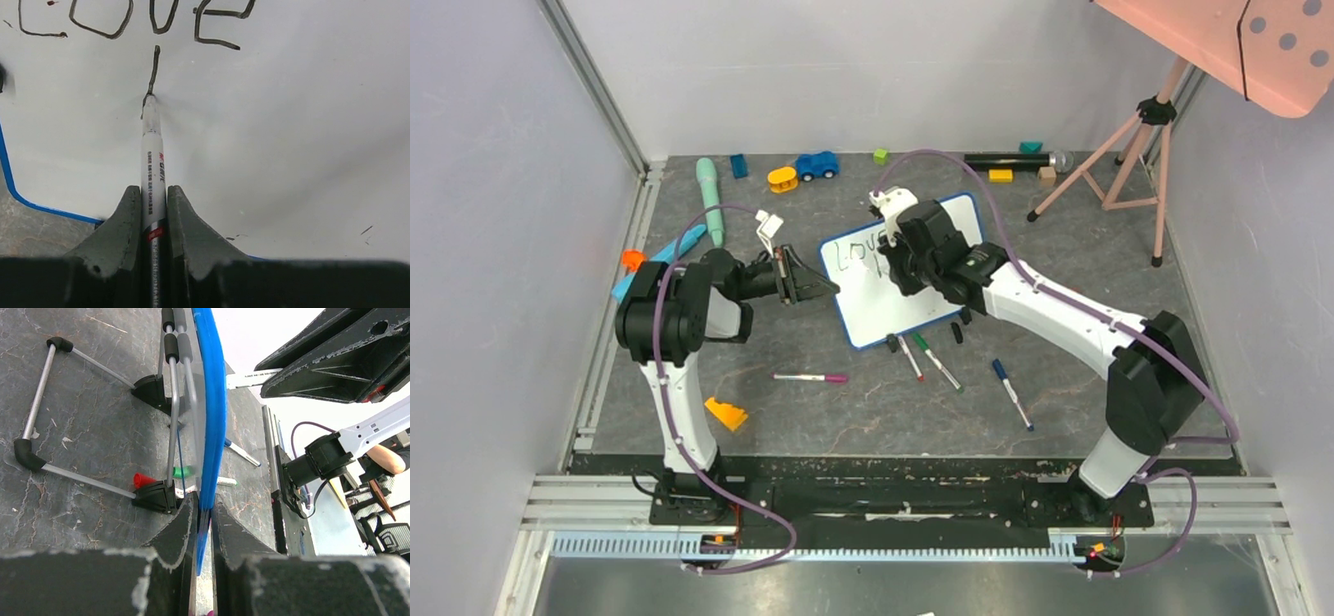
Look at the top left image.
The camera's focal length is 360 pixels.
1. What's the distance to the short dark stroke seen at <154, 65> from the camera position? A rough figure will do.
17 centimetres
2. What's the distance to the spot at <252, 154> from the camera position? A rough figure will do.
20 centimetres
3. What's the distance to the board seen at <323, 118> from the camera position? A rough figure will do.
18 centimetres
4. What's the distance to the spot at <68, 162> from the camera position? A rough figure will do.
22 centimetres
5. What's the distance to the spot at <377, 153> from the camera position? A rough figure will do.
19 centimetres
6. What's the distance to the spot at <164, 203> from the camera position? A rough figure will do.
12 centimetres
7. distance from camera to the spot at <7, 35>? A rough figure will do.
16 centimetres
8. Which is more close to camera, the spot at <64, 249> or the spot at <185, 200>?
The spot at <185, 200>
